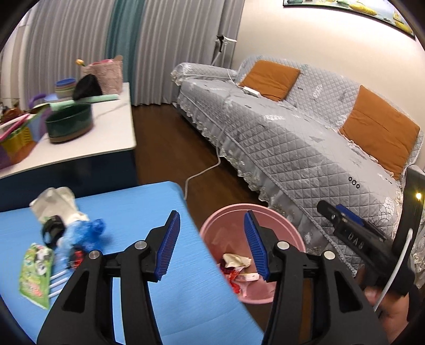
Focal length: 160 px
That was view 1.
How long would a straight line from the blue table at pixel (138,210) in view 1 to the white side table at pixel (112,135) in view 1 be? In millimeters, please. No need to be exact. ~176 millimetres
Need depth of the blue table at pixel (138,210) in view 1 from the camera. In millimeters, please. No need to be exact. ~292 millimetres
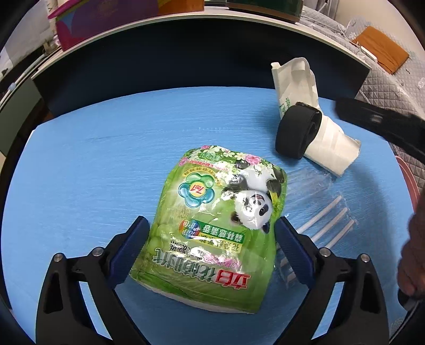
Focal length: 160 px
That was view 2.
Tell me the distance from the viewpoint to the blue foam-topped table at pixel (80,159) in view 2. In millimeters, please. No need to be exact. ~136 millimetres
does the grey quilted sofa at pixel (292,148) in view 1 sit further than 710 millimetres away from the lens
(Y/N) N
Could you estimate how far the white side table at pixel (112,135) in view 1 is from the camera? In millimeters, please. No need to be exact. ~310 millimetres
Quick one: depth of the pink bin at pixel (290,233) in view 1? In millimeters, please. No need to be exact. ~360 millimetres
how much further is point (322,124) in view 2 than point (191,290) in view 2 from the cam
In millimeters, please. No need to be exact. ~74 millimetres
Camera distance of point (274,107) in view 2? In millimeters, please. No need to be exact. ~180 millimetres
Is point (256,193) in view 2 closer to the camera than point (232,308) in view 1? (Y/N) Y
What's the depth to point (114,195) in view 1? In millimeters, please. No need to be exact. ~303 millimetres
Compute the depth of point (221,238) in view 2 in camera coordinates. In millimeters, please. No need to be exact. ~95 millimetres
